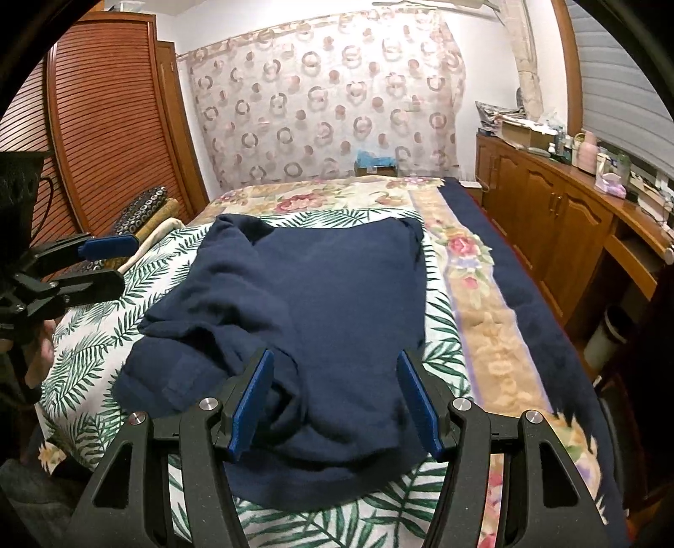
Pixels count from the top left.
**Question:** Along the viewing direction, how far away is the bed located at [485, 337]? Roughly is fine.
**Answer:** Roughly 0.52m.

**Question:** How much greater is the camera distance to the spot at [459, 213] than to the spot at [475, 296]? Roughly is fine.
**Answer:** Roughly 0.38m.

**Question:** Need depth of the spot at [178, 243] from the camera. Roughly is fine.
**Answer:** Roughly 0.46m.

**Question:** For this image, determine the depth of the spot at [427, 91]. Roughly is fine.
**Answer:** Roughly 1.47m.

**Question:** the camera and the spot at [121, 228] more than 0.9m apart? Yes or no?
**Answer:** No.

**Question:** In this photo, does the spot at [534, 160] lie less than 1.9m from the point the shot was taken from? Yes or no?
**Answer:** Yes.

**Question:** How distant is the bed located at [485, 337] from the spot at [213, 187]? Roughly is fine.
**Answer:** Roughly 2.44m.

